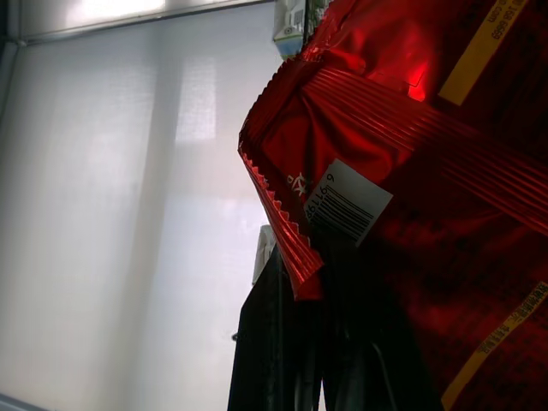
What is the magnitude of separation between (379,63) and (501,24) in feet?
0.102

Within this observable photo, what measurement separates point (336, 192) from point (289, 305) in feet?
0.142

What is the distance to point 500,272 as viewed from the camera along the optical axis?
0.094 meters

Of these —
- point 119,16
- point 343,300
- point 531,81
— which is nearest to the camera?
point 343,300

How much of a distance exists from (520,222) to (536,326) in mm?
31

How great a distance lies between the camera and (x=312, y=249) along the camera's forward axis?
6.8 centimetres

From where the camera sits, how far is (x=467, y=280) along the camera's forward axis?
0.315ft

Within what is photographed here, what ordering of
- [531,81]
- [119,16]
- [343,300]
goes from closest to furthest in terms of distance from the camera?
1. [343,300]
2. [531,81]
3. [119,16]

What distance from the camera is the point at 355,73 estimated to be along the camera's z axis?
9.6 cm

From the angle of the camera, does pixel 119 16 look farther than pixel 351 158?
Yes

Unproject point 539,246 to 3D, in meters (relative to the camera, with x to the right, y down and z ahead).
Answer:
(0.072, 0.011, 0.090)

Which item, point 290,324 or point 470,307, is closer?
point 290,324

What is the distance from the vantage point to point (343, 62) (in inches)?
3.85

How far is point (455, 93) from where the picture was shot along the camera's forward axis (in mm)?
89

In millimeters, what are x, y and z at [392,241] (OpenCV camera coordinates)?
(35, 10, 99)

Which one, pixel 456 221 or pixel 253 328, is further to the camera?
pixel 456 221

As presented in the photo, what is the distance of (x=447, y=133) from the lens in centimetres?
9.0

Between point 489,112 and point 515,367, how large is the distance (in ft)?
0.237

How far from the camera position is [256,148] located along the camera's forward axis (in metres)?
0.098

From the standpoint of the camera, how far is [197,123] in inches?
33.64

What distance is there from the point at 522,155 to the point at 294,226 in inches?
2.54

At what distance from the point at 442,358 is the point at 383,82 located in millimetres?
81

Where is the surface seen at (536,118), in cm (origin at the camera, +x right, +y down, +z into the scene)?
(6.9, -2.3, 8.7)
